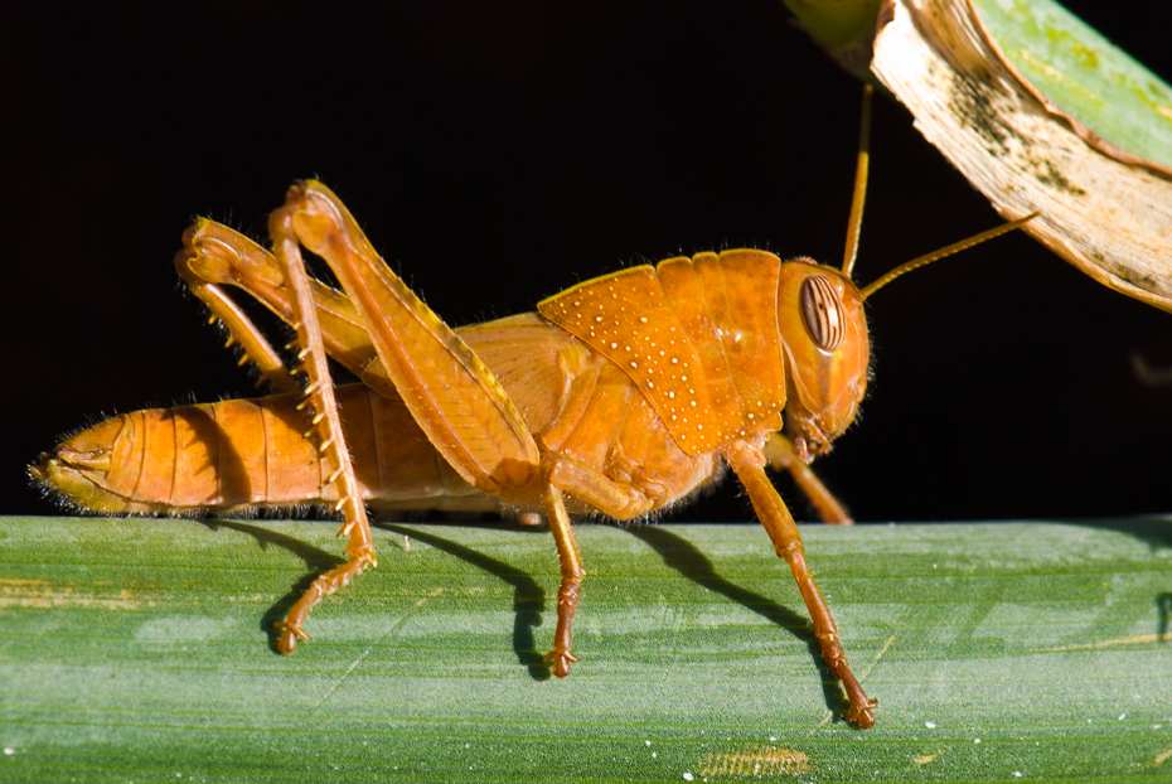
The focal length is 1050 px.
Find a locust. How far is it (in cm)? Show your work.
Location: (499, 400)
Edge pixels: (30, 468), (1028, 218)
Apparent span = sqrt((1028 - 30)^2 + (468 - 218)^2) = 1029 px
Physical span ≈ 5.5 cm
Distance from the camera = focal length * physical span / apparent span = 1050 * 5.5 / 1029 = 5.6 cm
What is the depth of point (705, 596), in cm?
4.3
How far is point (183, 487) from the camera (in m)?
0.052
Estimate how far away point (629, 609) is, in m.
0.043
